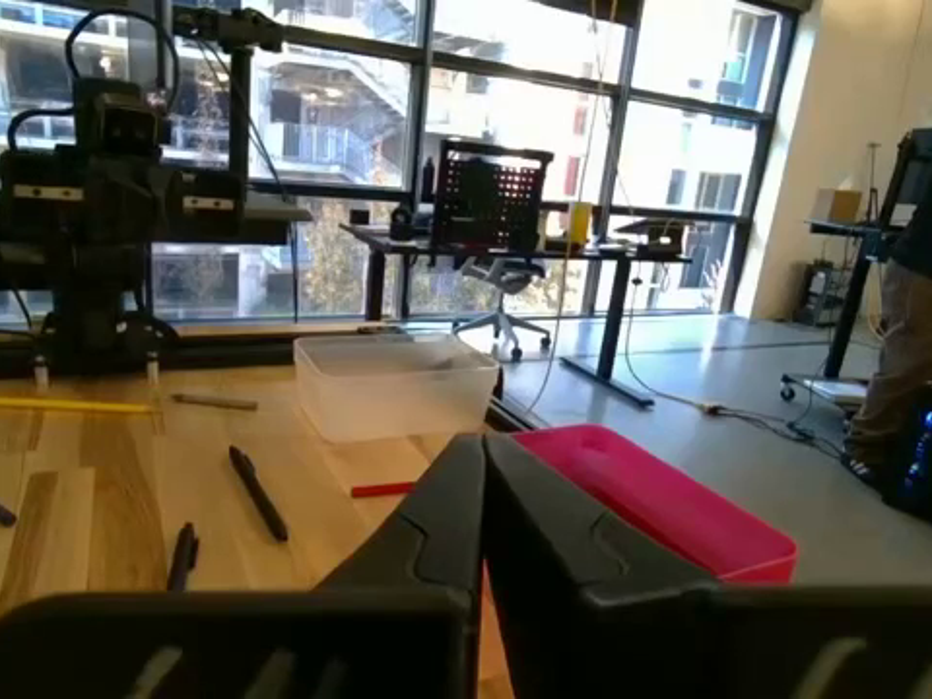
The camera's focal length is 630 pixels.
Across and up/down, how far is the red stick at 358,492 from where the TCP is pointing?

left by 6.6 centimetres, down by 22.0 centimetres

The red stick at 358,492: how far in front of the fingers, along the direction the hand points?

32.4 centimetres

